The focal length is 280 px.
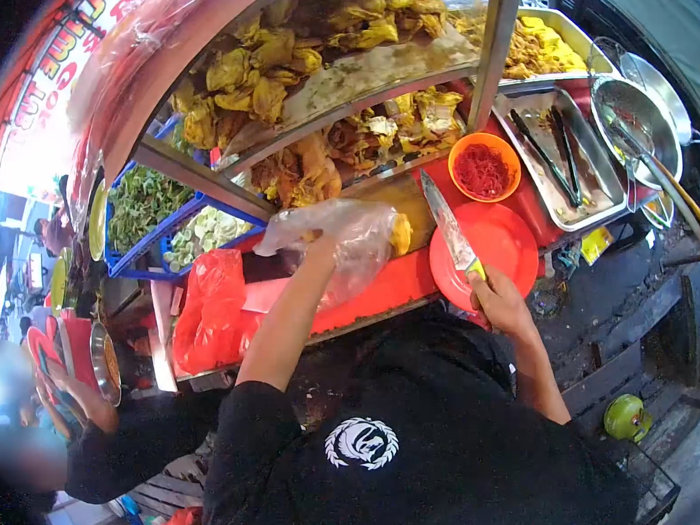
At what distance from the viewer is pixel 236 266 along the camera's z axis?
0.53 m

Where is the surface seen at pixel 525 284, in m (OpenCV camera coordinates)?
(0.342, 0.042, 0.458)

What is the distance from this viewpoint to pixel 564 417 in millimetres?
276

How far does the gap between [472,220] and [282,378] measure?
1.572 ft

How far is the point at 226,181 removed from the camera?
40.8 cm

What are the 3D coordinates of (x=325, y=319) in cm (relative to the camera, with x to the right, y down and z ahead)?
(-5.3, 11.9, 57.3)

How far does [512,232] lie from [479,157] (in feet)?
0.56

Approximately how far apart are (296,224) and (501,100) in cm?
50.4

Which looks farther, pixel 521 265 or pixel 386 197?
pixel 386 197

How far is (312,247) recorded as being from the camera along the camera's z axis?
42.8 cm

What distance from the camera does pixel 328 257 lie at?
0.42m

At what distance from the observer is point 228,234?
0.66 meters

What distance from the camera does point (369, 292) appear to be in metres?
0.55

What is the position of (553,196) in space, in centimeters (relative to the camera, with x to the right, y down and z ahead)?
(43.5, -14.8, 46.3)

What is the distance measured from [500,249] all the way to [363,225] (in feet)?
0.93

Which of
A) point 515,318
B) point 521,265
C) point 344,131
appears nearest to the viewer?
point 515,318

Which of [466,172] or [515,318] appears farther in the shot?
[466,172]

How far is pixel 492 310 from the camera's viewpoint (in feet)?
1.14

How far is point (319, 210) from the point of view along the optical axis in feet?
1.61

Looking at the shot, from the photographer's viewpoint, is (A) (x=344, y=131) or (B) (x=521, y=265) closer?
(B) (x=521, y=265)

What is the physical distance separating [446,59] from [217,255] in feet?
1.89

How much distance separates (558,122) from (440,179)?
0.36m

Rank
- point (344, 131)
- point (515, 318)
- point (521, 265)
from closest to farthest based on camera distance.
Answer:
point (515, 318)
point (521, 265)
point (344, 131)
